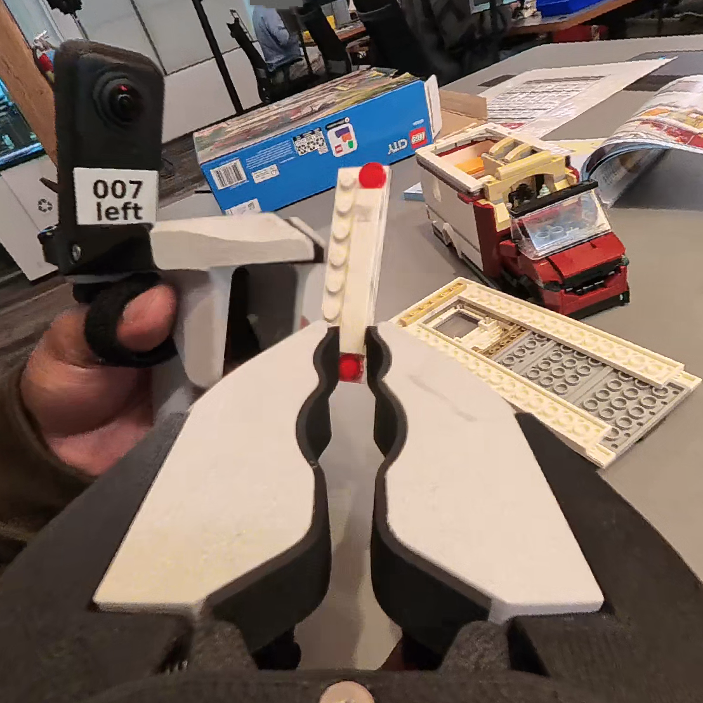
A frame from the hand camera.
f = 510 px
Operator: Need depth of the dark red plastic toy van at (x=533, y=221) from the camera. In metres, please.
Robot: 0.277 m
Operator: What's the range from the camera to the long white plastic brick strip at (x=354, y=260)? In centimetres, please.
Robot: 14.3 cm
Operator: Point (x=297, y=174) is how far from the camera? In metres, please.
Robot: 0.580 m
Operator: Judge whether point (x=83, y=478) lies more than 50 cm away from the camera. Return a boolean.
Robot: false
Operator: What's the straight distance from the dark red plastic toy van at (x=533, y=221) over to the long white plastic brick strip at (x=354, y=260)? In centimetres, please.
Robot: 17.2 cm
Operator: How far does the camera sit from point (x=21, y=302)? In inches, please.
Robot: 136.0 in
